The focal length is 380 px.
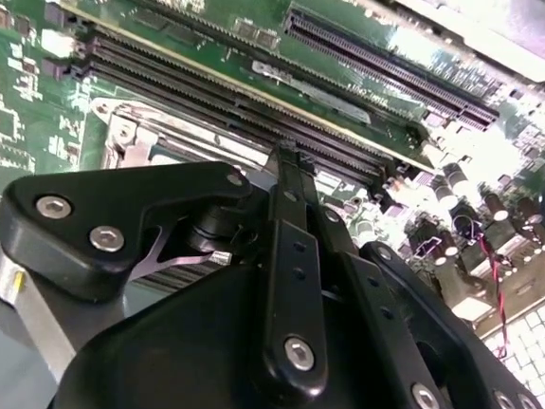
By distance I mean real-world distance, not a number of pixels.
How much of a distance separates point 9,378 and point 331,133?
0.194 meters

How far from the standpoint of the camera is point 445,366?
0.093 meters

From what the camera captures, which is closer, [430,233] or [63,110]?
[63,110]

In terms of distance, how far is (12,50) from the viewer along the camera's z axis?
147mm

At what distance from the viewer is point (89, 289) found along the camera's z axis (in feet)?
0.223

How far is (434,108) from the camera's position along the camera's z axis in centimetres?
15.3

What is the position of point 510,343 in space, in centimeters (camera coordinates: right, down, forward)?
(11.1, 6.5, 18.0)

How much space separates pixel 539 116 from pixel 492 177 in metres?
0.032

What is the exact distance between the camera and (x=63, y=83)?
156 mm

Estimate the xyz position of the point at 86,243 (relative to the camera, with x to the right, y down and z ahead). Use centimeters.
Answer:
(-3.4, 0.7, 6.7)

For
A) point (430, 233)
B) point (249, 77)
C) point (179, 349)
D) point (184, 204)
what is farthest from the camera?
point (430, 233)

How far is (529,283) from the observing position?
0.179 meters

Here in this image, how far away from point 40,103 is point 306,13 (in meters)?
0.122

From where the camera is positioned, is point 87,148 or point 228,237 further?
point 87,148

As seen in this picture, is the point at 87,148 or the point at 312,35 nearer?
the point at 312,35

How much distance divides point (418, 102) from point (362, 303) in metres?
0.101

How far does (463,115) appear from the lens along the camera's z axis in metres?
0.144

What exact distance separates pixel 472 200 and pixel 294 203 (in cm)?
11.2

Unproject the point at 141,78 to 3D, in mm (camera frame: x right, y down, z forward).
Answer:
(-53, -51, 150)

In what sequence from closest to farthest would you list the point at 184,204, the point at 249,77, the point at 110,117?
the point at 184,204 < the point at 249,77 < the point at 110,117

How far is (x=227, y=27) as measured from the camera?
13.8 cm

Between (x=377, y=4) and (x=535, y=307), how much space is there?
15.0cm

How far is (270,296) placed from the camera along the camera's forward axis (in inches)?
2.83
